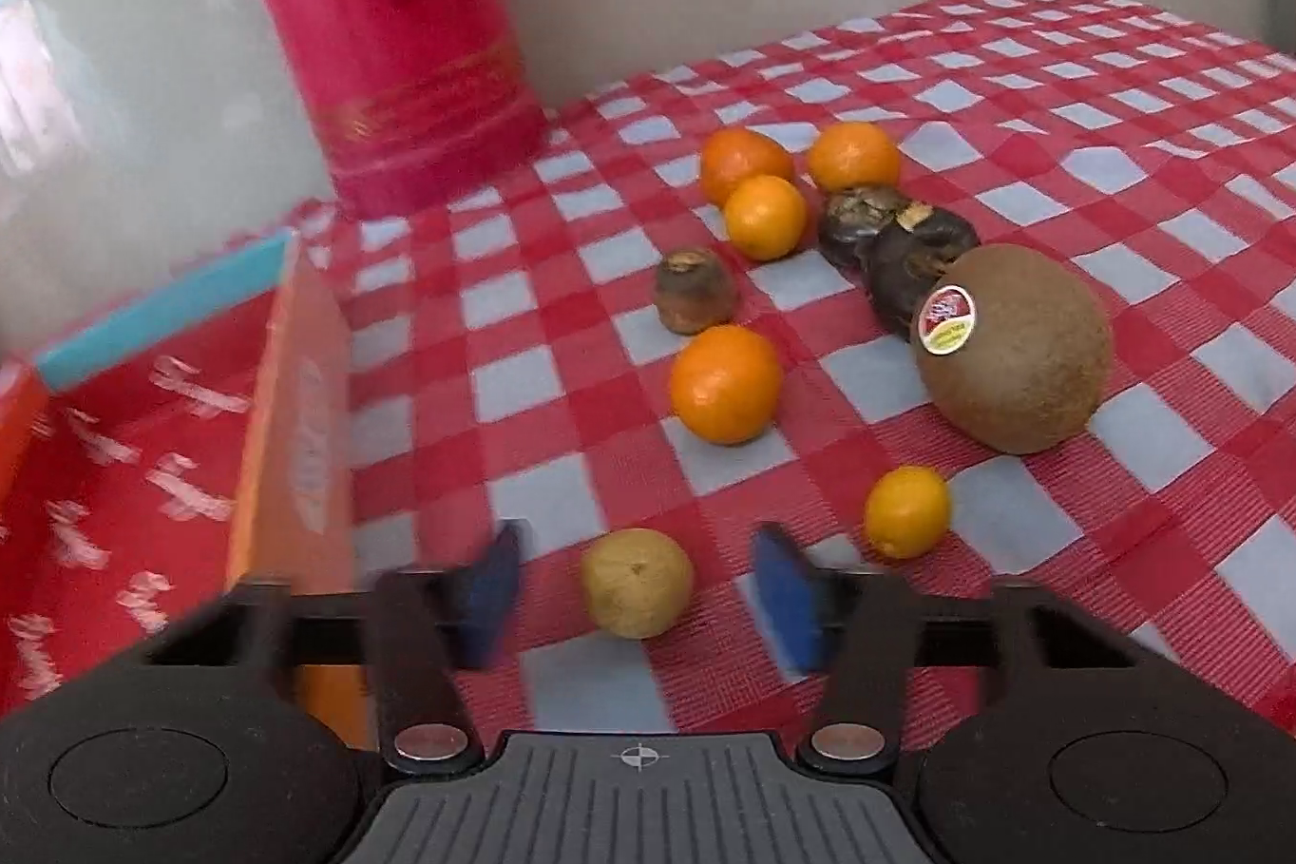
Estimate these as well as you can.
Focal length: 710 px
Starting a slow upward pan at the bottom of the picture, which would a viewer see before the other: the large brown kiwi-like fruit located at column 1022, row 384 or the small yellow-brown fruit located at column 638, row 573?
the small yellow-brown fruit
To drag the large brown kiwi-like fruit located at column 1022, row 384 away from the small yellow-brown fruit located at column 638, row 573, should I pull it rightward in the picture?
yes
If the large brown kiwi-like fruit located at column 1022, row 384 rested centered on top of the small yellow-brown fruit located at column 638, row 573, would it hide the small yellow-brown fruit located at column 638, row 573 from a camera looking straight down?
yes
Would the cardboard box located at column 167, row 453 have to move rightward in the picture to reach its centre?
yes
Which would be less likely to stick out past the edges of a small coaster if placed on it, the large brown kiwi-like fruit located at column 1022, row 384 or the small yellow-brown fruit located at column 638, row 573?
the small yellow-brown fruit
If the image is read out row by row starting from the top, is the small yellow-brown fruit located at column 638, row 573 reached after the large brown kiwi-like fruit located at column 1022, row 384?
yes
